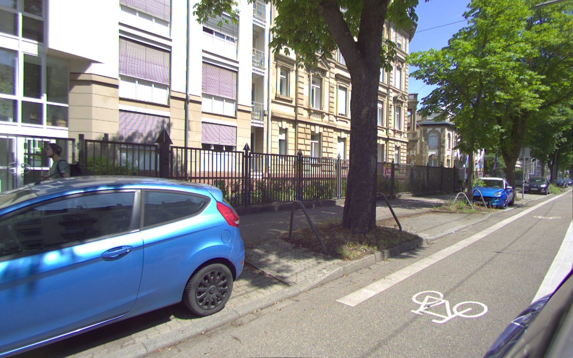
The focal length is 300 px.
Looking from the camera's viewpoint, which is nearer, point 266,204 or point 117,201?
point 117,201

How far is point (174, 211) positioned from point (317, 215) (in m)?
6.34

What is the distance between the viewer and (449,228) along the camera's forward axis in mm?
8483

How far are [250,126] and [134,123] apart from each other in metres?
6.22

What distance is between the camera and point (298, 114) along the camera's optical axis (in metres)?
19.5

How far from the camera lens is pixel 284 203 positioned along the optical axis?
35.8ft

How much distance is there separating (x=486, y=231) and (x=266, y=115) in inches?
496

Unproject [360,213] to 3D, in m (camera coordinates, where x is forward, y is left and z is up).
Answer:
(6.37, -1.68, -0.78)

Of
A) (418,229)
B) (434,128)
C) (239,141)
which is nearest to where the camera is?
(418,229)

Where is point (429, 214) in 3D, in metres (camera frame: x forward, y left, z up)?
(11.37, -5.62, -1.42)

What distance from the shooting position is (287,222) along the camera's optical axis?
8.14 m

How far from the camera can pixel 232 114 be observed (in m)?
16.3

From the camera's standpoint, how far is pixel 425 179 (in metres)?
19.8

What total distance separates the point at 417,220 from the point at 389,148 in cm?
1963

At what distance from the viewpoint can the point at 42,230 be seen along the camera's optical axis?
3.44 m

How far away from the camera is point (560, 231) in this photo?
7.91 meters

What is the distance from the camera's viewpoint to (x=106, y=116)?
11999 mm

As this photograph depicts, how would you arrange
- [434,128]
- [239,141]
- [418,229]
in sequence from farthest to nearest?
[434,128] → [239,141] → [418,229]

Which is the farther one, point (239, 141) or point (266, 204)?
point (239, 141)

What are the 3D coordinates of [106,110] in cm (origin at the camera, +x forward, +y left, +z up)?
(1199, 713, 254)

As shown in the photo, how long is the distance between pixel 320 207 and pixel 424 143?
33.4 metres

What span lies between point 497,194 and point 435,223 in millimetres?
7487

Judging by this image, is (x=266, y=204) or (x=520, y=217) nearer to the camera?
(x=266, y=204)
